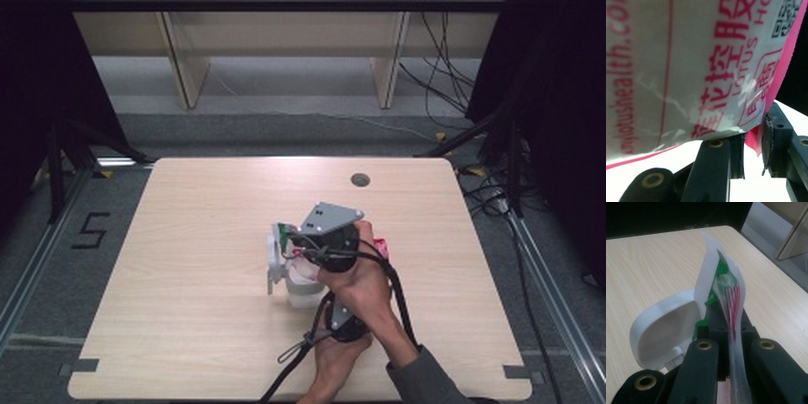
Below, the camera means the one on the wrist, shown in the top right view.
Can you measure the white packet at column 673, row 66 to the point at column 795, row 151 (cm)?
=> 5.2 centimetres
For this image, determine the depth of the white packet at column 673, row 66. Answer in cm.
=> 4.8 centimetres
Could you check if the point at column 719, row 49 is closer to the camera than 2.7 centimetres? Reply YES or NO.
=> NO
